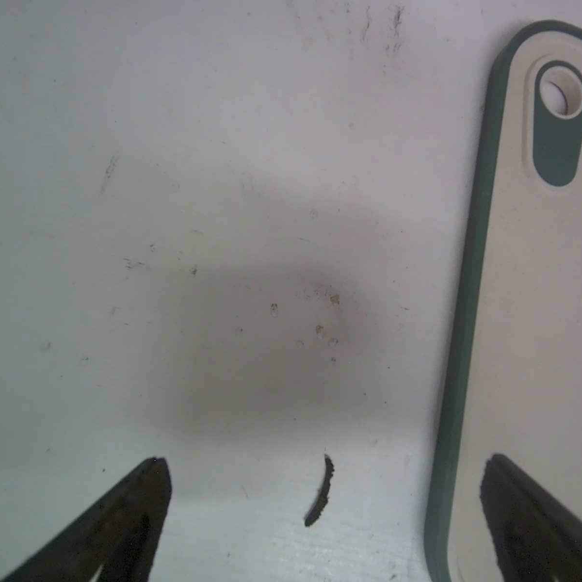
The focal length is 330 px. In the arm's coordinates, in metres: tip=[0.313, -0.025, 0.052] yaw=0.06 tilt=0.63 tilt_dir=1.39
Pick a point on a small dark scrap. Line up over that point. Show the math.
Small dark scrap: at (325, 493)
Spot straight below the gripper: (312, 429)
Gap right in the image ≈ 0.006 m
Gap up in the image ≈ -0.024 m
Image right, in the arm's axes = (cos(yaw), sin(yaw)) = (cos(0.06), sin(0.06)) = (0.998, 0.060)
Image up, in the arm's axes = (-sin(yaw), cos(yaw)) = (-0.060, 0.998)
Move = gap right * image right + gap up * image up = 0.006 * (0.998, 0.060) + (-0.024) * (-0.060, 0.998) = (0.007, -0.024) m
Target = tip + move = (0.313, -0.025) + (0.007, -0.024) = (0.320, -0.049) m
Distance to move = sqrt(0.007^2 + (-0.024)^2) = 0.025 m
Already lined up (within 0.02 m)? 0.025 >= 0.02, so no
